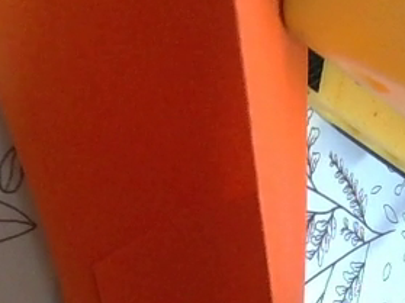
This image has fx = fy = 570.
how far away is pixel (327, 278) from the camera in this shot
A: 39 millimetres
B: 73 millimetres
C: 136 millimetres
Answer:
C
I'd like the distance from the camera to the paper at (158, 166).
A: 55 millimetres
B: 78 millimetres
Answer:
B
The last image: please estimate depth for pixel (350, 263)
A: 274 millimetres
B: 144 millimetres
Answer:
B
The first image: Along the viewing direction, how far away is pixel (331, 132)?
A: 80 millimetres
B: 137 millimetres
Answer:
B
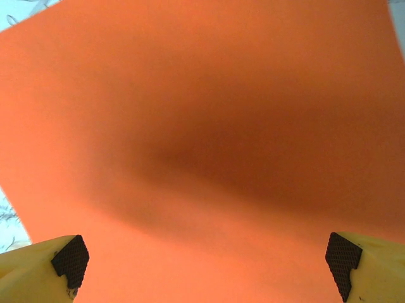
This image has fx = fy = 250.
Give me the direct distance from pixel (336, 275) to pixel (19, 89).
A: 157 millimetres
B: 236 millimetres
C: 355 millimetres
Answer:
A
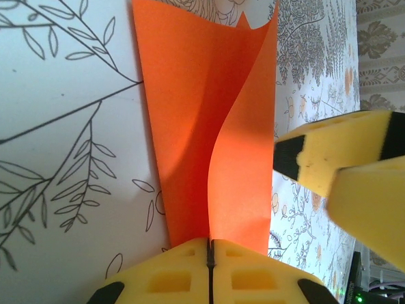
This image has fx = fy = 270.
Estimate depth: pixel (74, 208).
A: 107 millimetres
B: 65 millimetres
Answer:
B
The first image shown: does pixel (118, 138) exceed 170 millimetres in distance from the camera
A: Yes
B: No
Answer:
B
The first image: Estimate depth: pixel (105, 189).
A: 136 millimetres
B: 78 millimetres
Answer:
B
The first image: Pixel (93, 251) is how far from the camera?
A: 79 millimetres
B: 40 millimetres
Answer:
A
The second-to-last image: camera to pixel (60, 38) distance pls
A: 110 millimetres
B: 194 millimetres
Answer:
A
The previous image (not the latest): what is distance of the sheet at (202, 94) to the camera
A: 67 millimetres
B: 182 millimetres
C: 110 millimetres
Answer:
C
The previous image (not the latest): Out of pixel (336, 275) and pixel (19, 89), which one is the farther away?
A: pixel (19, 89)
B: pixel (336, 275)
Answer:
A
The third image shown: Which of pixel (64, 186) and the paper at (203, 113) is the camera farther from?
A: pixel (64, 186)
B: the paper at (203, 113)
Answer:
B
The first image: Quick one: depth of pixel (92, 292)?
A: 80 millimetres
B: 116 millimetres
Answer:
A
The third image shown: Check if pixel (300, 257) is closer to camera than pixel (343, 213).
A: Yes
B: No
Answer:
B
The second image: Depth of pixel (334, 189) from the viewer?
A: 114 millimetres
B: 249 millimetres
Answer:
A
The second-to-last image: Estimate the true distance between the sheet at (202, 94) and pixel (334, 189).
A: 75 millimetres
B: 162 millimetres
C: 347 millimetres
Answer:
A
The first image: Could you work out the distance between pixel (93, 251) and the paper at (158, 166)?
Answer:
15 millimetres
